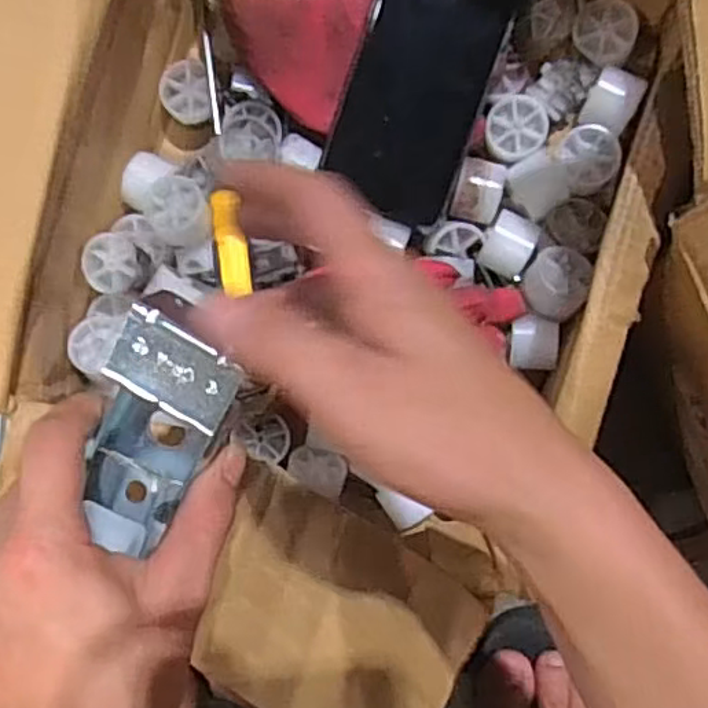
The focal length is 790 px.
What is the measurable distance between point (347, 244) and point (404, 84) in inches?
8.68

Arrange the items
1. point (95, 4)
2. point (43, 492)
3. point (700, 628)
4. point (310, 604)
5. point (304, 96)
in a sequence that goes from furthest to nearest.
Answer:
point (304, 96)
point (310, 604)
point (95, 4)
point (43, 492)
point (700, 628)

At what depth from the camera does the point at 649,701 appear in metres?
0.221

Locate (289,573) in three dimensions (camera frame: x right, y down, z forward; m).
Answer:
(-0.034, 0.114, 0.406)

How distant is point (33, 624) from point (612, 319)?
10.57 inches

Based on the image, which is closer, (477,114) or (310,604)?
(310,604)

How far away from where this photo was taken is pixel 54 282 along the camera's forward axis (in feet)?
1.358

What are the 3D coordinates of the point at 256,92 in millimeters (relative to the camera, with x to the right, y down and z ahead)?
(-57, -151, 459)

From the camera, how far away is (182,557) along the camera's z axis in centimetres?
27.8

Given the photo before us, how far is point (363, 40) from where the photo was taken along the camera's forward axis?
0.437m

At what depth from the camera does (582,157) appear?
45.9 centimetres

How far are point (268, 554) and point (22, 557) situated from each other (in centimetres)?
17.7

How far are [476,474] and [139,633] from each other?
0.411ft

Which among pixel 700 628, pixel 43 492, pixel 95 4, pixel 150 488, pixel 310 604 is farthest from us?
pixel 310 604

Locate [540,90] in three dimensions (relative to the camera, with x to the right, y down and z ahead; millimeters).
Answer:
(108, -152, 462)

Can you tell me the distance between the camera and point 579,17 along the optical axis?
18.05 inches

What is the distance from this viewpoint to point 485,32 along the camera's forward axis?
442mm

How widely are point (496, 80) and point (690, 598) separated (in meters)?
0.327

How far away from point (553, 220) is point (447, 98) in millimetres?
91

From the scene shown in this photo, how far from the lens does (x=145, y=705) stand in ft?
0.842

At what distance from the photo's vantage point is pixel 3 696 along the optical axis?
25.0 cm

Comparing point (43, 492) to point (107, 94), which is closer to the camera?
point (43, 492)

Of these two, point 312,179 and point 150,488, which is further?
point 150,488
